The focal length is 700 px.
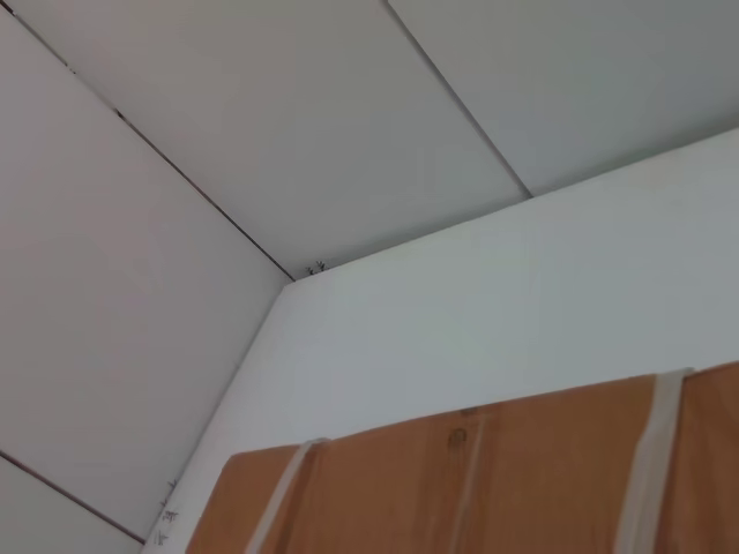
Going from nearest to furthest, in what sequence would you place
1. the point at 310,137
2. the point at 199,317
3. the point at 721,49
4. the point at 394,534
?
1. the point at 394,534
2. the point at 721,49
3. the point at 310,137
4. the point at 199,317

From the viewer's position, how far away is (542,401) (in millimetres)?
348

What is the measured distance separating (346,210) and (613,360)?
452mm

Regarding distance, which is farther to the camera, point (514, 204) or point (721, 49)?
point (514, 204)

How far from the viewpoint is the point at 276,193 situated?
91.4cm

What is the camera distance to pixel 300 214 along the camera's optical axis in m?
0.93

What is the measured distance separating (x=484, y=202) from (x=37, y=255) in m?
0.52

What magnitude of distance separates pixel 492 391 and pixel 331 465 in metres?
0.18

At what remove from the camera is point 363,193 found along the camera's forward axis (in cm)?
84.1

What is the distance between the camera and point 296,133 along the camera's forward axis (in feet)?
2.63

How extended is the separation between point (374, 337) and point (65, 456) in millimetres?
390

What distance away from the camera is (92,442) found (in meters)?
0.84

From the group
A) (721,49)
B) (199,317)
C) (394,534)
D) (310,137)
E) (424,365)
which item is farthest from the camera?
(199,317)

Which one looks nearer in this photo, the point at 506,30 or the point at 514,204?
the point at 506,30

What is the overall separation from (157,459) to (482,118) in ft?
1.92

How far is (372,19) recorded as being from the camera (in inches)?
25.13

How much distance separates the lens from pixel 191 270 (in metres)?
0.96

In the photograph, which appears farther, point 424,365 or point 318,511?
point 424,365

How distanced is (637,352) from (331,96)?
16.17 inches

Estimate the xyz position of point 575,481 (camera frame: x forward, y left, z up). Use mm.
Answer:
(304, -85, -88)

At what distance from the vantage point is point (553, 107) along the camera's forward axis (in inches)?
25.09

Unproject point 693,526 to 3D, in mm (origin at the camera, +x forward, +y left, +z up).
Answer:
(257, -115, -91)

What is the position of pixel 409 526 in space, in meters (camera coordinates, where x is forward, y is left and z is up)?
(0.359, -0.016, -0.127)
